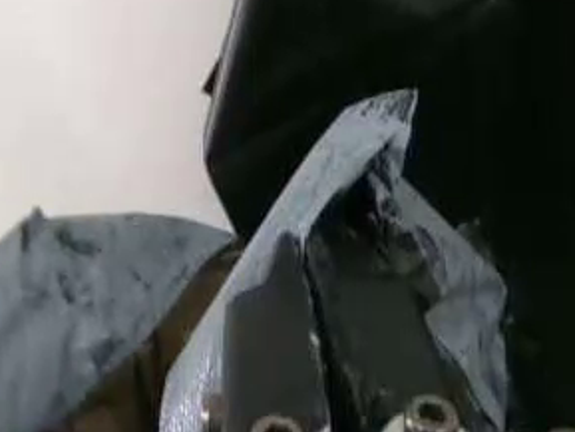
Which of the surface at <229, 184> and the garbage bag located at <383, 202> is at the front, depth-wise?
Options: the surface at <229, 184> | the garbage bag located at <383, 202>
the garbage bag located at <383, 202>
Where along the depth axis is the surface at <182, 36>, counting from the camera?
Options: 0.200 m | 0.435 m
0.435 m
Compare the depth of the surface at <70, 72> and the surface at <562, 192>; which is closer to the camera?
Options: the surface at <562, 192> | the surface at <70, 72>
the surface at <562, 192>
From the viewpoint of this shot, is the surface at <128, 257> under 0.2 m away?
Options: Yes | No
No
From this vantage point, how far off is the surface at <4, 72>?
Options: 0.966 m | 0.508 m
0.508 m
I want to know how far the surface at <106, 16> is from the camera.
Options: 0.450 m | 0.073 m | 0.133 m | 0.245 m
0.450 m
